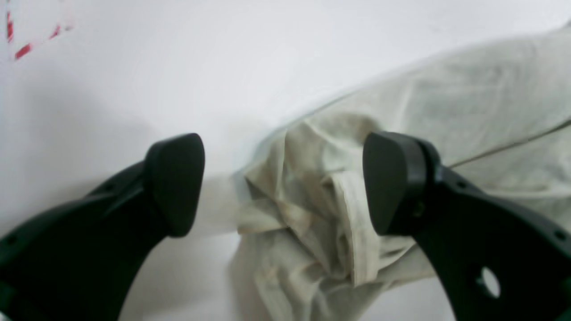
Camera-to-surface at (97,80) range (centimeters)?

approx. 21.1 cm

distance camera the surface at (232,97)
Report lengths in centimeters.

approx. 20.1 cm

The surface at (84,95) is how far from the camera (centimeters)?

approx. 21.2 cm

